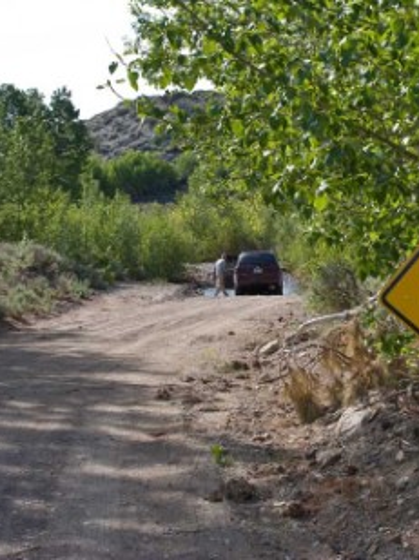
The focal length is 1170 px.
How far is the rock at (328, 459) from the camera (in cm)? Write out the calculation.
Opposite edges: (315, 461), (341, 453)
Actual span: about 23.1 cm
Apparent span = sqrt((341 - 315)^2 + (461 - 453)^2) = 27 px
Depth = focal length * actual span / apparent span = 1170 * 23.1 / 27 = 1001.0 cm
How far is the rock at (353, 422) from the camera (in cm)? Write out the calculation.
Opposite edges: (338, 436), (370, 407)
Actual span: about 39.0 cm
Apparent span = sqrt((370 - 338)^2 + (436 - 407)^2) = 43 px
Depth = focal length * actual span / apparent span = 1170 * 39.0 / 43 = 1061.2 cm
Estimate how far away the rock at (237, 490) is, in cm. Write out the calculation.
Opposite edges: (220, 490), (257, 490)
Actual span: about 27.9 cm
Apparent span = 257 - 220 = 37 px
Depth = focal length * actual span / apparent span = 1170 * 27.9 / 37 = 882.2 cm
